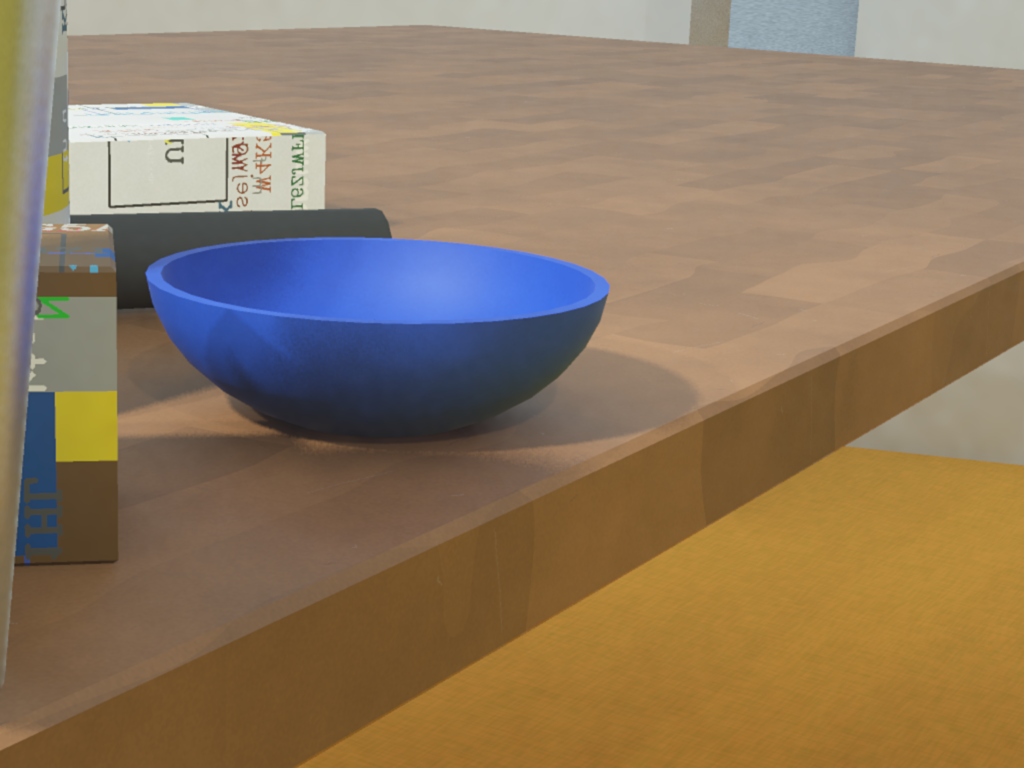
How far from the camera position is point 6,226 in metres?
0.217

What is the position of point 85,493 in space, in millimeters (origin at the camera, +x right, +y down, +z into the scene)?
(-67, 17, 287)

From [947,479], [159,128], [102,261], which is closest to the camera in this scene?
[102,261]

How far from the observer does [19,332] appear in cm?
22.6

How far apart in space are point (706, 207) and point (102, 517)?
0.463 meters

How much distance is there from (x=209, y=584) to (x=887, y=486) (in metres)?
2.479

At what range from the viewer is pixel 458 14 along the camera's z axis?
2.897 m

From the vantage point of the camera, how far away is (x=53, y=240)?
11.84 inches

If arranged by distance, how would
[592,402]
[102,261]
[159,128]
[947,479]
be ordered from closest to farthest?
[102,261] < [592,402] < [159,128] < [947,479]

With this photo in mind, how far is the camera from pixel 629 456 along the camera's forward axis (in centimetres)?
37.5

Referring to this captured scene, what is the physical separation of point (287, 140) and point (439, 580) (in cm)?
29.0

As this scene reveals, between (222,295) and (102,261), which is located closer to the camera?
(102,261)

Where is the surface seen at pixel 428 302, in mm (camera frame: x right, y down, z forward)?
(-20, -19, 427)

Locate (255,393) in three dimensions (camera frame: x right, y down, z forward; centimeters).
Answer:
(-5.0, 0.2, 35.8)

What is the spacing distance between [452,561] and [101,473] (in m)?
0.065

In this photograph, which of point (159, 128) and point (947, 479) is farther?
point (947, 479)

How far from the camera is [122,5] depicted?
3.035 m

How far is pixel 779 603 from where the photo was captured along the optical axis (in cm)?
218.6

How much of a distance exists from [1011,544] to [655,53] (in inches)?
41.24

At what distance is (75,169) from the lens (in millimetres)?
537

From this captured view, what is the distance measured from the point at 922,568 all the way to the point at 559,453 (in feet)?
6.716

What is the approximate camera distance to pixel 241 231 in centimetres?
48.0

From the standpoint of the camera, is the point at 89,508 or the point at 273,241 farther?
the point at 273,241
